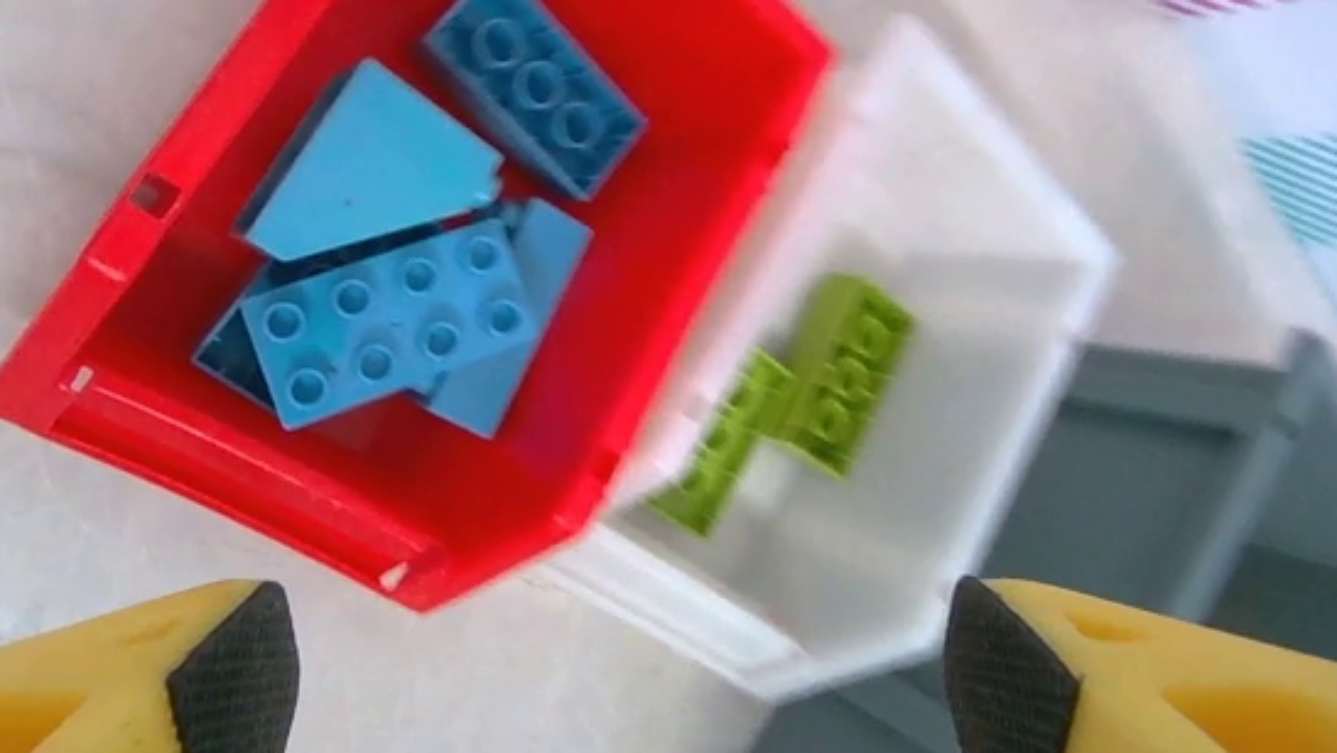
Query: Estimate which is larger: the green lego at [854, 337] or the white bin at [820, 577].
Result: white bin
Query: Measured side to side, is the green lego at [854, 337] larger than 7 centimetres?
Result: No.
Query: How far would I have to move to get from the long blue brick at [548, 104] to the green lego at [854, 337] in a straight line (cm)? Leave out the unit.
Result: 13.9
Query: between the long blue brick at [548, 104] and the green lego at [854, 337] which is further from camera
Result: green lego
